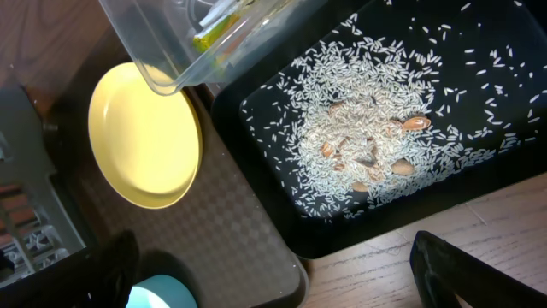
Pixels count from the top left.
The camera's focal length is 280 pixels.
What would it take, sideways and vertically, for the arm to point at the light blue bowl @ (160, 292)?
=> left by 5.8in, down by 9.7in
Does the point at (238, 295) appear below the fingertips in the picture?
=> yes
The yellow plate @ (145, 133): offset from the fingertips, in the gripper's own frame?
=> left by 6.6in, down by 2.2in, forward by 10.6in
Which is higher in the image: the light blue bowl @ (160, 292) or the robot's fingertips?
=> the robot's fingertips
